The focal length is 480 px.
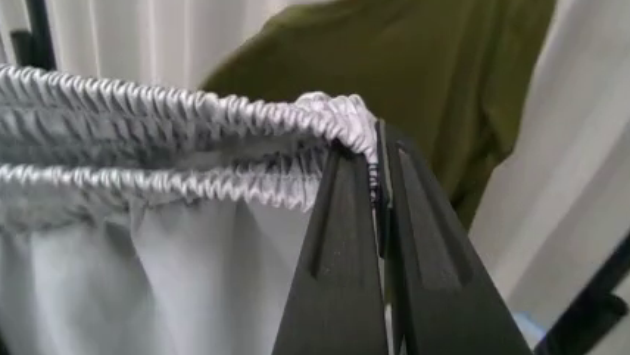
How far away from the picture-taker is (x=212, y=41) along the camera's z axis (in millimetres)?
1322

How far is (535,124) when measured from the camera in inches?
38.54

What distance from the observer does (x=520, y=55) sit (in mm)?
489

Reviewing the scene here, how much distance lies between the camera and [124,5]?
1.43 meters

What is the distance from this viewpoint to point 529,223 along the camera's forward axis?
108.9 centimetres

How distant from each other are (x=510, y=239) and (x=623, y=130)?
36.2cm

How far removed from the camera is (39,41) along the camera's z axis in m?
0.62

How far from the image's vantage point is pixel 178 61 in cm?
142.1

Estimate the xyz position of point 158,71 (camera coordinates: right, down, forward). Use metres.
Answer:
(-0.492, -0.336, 1.503)

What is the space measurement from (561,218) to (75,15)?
4.922 feet

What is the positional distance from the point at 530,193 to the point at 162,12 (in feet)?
3.57

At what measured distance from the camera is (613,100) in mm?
890

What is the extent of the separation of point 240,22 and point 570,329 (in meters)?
1.09

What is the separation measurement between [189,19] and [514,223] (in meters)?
0.98

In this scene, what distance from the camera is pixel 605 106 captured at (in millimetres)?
899

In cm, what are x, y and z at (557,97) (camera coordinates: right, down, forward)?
(48.9, -16.1, 93.4)

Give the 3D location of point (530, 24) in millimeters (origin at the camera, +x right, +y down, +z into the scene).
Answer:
(219, -155, 466)

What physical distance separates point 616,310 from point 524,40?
27.4 cm
